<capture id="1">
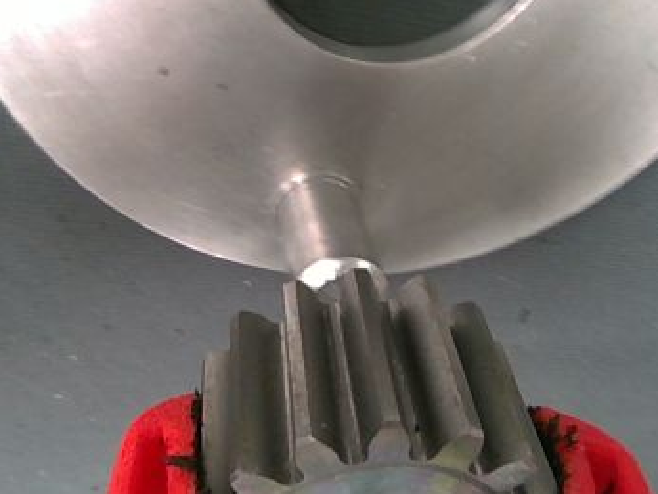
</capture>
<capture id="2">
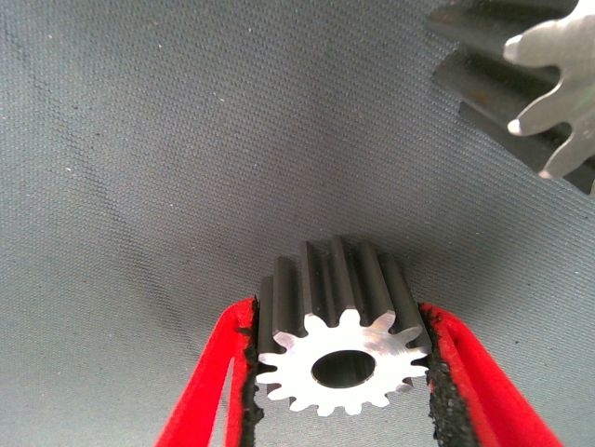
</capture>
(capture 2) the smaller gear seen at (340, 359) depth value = 9.1 cm
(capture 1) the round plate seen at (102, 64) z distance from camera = 11.4 cm
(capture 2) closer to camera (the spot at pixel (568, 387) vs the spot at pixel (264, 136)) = the spot at pixel (264, 136)
